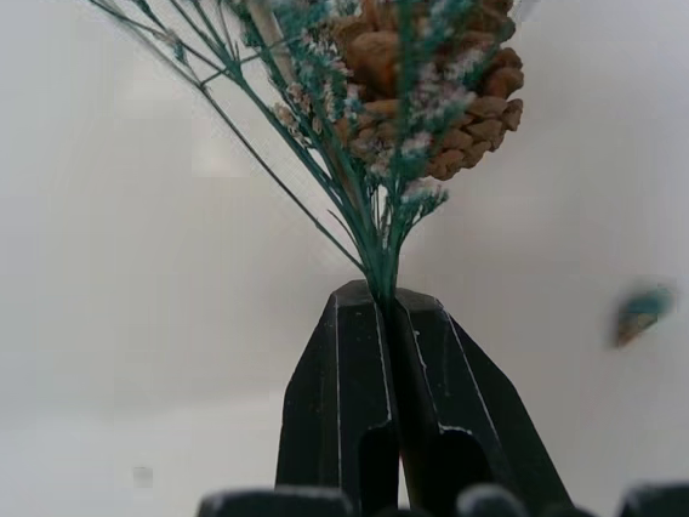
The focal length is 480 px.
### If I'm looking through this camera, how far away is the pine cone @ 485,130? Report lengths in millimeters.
About 93 mm

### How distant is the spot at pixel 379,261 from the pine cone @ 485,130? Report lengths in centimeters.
About 3.3 cm

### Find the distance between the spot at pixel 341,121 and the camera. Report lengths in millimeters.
About 86 mm

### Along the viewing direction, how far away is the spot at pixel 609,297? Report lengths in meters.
About 0.153 m

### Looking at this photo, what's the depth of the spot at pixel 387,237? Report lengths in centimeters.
About 9.1 cm

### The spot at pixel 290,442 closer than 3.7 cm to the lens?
No

